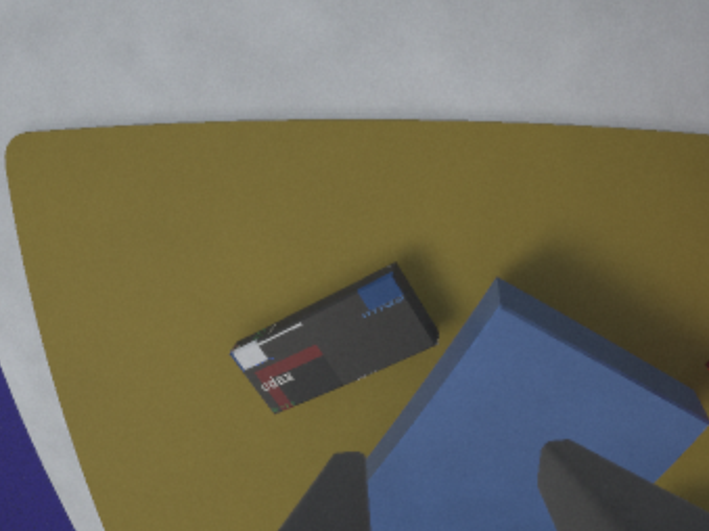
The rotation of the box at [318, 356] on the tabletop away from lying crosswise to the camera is 32 degrees.
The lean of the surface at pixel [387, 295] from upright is 89 degrees.
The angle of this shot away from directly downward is 24 degrees.
